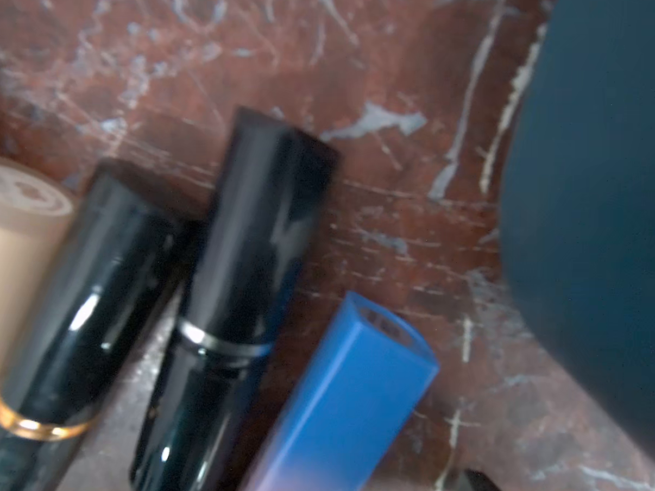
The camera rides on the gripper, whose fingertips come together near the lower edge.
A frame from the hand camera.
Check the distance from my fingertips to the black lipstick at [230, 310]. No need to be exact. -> Close to 2 in.
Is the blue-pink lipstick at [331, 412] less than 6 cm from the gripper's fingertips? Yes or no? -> yes
